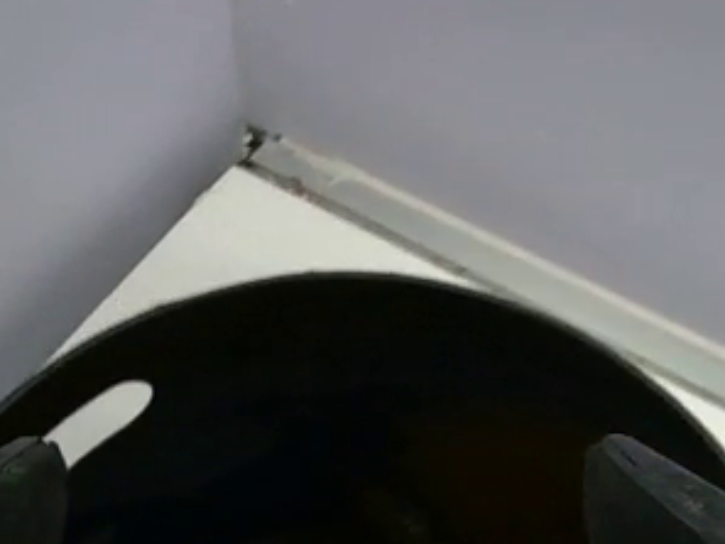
Range to the spot at pixel x=562, y=422? Answer in a sentence. Answer: That's 25.2 cm.
Distance from camera: which is greater, the spot at pixel x=657, y=42 or the spot at pixel x=116, y=72? Answer in a sentence. Answer: The spot at pixel x=116, y=72 is the more distant one.
How far do you reckon the spot at pixel x=116, y=72 is from the spot at pixel x=464, y=153? Tell me briefly. Answer: approx 19.6 cm
